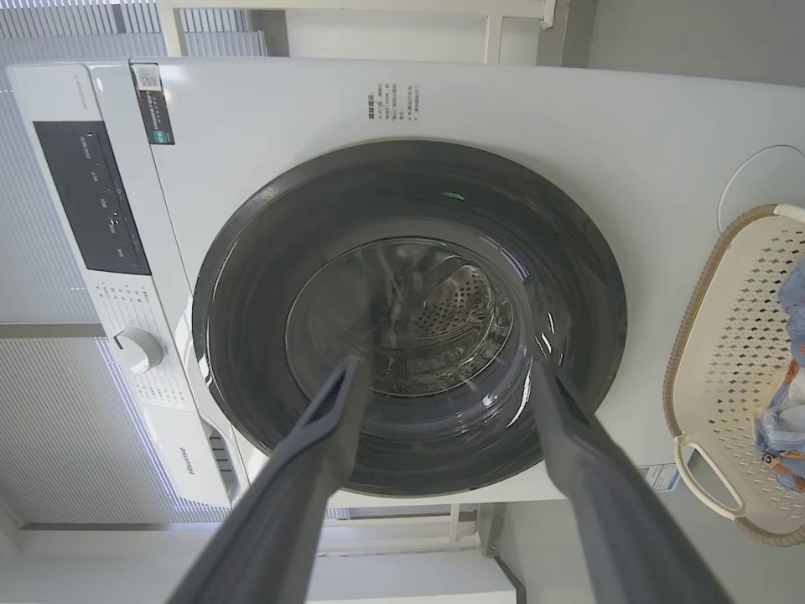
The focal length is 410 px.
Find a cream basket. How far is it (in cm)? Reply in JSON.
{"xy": [729, 353], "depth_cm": 46.8}
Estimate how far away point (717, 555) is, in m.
0.58
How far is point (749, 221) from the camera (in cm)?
37.8
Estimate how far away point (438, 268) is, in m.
0.47
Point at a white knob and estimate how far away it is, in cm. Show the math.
Pixel: (141, 349)
Edge pixels: (124, 328), (150, 367)
Span in pixels = √((150 - 124)² + (367 - 328)²) = 47 px
True span ≈ 5.0 cm
Depth = focal length · true span / span in pixels = 410 · 5.0 / 47 = 43.6 cm
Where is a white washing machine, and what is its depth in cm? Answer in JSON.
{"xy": [424, 215], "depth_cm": 36.6}
